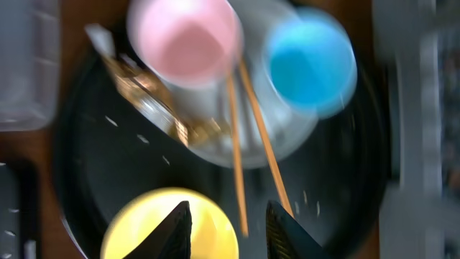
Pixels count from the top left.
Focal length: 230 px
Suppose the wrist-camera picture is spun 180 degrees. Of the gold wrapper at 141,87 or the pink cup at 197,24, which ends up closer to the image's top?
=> the gold wrapper
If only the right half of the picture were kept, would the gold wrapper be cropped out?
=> yes
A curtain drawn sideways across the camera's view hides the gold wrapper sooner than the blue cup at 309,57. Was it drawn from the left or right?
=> left
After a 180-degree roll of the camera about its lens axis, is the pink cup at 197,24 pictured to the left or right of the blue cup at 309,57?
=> right
